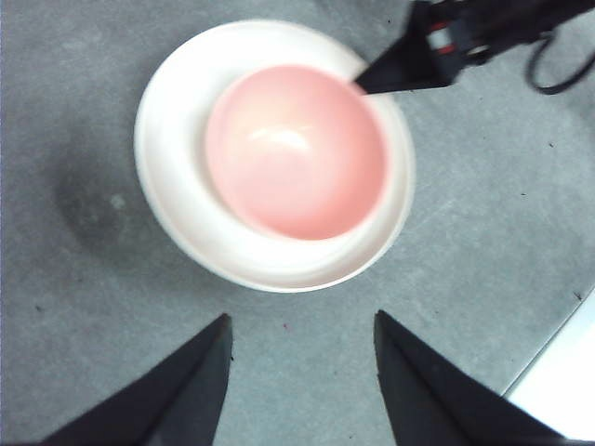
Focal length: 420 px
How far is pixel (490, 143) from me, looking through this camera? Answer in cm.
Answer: About 42.7 cm.
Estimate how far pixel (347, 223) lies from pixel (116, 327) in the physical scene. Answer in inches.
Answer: About 6.7 in.
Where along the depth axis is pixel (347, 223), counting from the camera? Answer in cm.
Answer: About 30.5 cm.
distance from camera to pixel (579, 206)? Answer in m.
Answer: About 0.434 m.
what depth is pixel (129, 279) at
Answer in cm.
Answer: About 28.7 cm.
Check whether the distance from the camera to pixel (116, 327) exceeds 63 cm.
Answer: No.
